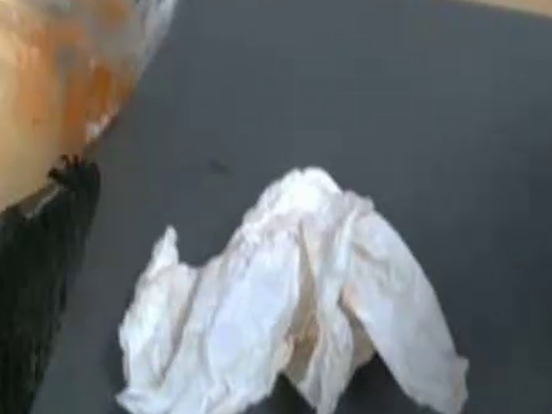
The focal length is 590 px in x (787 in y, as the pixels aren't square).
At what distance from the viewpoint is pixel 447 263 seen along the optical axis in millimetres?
196

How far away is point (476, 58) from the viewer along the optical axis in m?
0.254

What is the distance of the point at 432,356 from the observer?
0.152 meters

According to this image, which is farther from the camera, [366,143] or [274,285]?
[366,143]

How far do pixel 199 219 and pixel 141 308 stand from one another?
45 mm

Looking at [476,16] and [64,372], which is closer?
[64,372]

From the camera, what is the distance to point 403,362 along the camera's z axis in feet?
0.490

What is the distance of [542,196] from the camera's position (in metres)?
0.218

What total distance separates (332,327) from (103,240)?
7.8cm

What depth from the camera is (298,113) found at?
0.726ft

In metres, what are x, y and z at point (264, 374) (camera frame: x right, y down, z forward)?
(-0.003, 0.030, 0.142)

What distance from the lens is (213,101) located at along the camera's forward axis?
218mm

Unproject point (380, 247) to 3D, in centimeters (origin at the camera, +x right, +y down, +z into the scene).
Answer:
(2.7, 0.8, 15.3)

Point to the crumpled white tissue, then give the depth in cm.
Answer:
(291,309), 14.8 cm

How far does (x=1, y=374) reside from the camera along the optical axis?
9.1 centimetres

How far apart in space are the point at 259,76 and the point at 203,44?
25mm

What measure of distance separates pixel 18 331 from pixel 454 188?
0.160 metres

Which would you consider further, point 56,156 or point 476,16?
point 476,16
